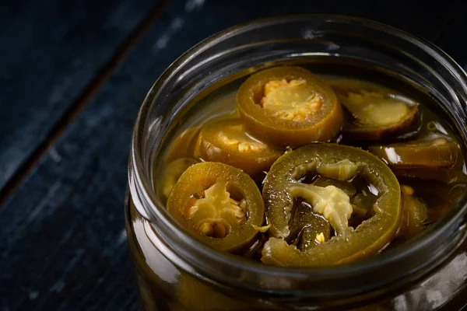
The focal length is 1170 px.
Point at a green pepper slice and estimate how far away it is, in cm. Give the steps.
Position in the image: (330, 204)
Edge pixels: (266, 214), (400, 193)
Span in pixels = √((400 − 266)² + (214 − 193)²) = 136 px
Physical span ≈ 2.6 cm
Distance from the camera = focal length × physical span ÷ span in pixels = 1170 × 2.6 ÷ 136 = 22.4 cm
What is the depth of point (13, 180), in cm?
31.2
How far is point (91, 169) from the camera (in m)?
0.310
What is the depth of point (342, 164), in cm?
23.2
